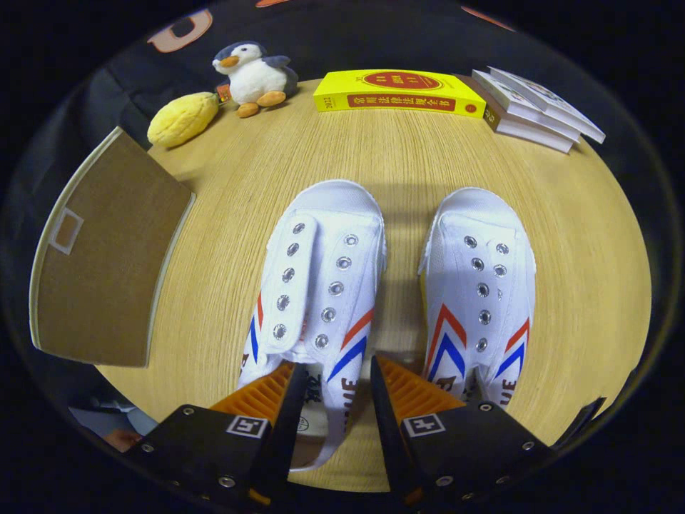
**From the camera, how far is the yellow plush fruit seen at 183,119? Tell me briefly.**
Approximately 30.8 cm.

**So how far is the point at 297,180 from the yellow plush fruit seen at 183,119? Tell me briefly.**
roughly 35.7 cm

**I wonder if the round wooden table seen at 415,165 is further away from the camera than the point at 219,413. Write 1 for yes and 0 for no.**
1

**Judging from the image, how far is the point at 190,210 from the round wooden table seen at 415,165? Tell me briefly.**
Roughly 29.3 cm.

**Give the depth of the point at 297,180 relative to the camera. Tell me briefly.**
Roughly 25.0 cm.

**How much is the distance from the point at 219,232 to the point at 486,117? Tell me briefly.**
Around 42.2 cm.

**Check whether the distance from the camera to the point at 219,232 exceeds 18 cm. Write 1 for yes and 0 for no.**
1

**How far is the point at 277,192 to the point at 219,413? Tell me briefly.**
Roughly 24.3 cm.

